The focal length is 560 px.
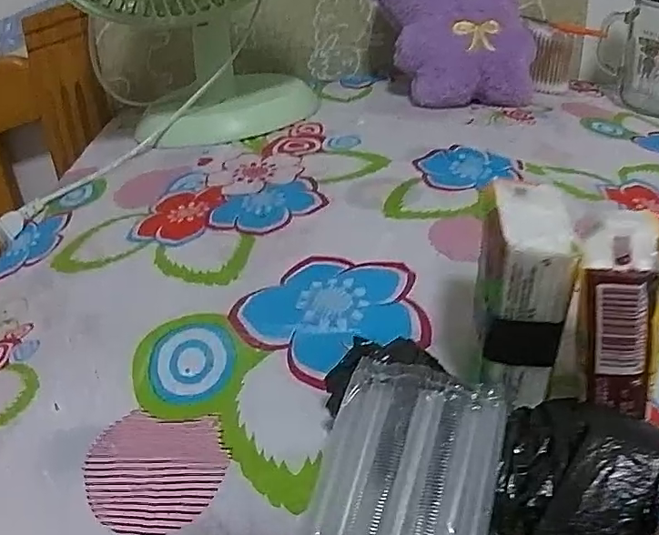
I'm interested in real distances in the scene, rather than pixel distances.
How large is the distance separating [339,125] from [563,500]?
0.394 m

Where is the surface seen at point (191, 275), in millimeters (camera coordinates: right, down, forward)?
(-71, 2, 285)

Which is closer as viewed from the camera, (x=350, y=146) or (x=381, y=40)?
(x=350, y=146)

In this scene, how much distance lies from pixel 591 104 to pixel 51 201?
1.693ft

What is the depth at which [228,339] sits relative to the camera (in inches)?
9.36

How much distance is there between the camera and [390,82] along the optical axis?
1.932ft

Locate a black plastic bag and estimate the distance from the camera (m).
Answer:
[582,491], 0.122 m

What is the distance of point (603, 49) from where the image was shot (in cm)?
58.8

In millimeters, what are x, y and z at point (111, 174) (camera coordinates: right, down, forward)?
(-175, -81, 426)

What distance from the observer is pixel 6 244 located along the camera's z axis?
1.157ft

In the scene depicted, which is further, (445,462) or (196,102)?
(196,102)

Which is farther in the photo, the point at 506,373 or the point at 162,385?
the point at 162,385

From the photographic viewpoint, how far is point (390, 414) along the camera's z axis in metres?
0.141

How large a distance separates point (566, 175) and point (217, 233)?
0.767 feet

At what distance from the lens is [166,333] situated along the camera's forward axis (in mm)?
246

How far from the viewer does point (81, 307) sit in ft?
0.891

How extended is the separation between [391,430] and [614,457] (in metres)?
0.060

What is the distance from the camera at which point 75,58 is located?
52.9 cm
